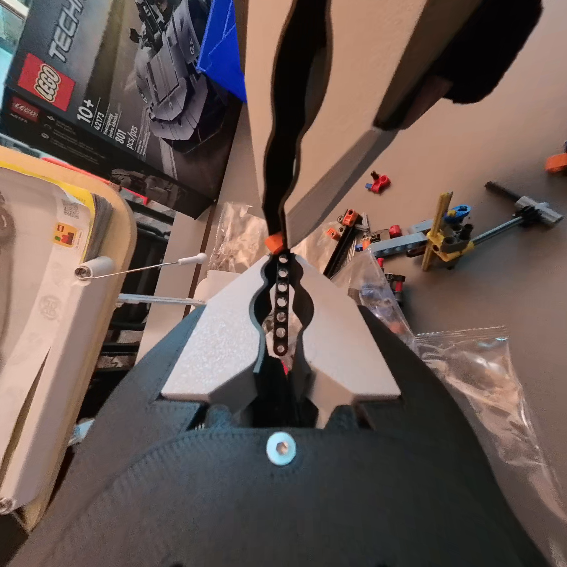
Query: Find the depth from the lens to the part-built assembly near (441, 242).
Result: Roughly 15.4 cm from the viewpoint.
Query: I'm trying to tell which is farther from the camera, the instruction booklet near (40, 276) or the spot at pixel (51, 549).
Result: The instruction booklet near (40, 276), I'd say.
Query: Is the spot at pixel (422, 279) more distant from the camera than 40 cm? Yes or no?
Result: No.
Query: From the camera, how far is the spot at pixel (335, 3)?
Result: About 6.1 cm.
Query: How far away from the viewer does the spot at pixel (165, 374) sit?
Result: Estimated at 6.8 cm.
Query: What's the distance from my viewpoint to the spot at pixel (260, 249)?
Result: Looks like 31.5 cm.
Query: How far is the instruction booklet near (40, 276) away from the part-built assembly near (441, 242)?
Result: Looks like 30.0 cm.
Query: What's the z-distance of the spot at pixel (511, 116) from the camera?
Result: Roughly 17.3 cm.
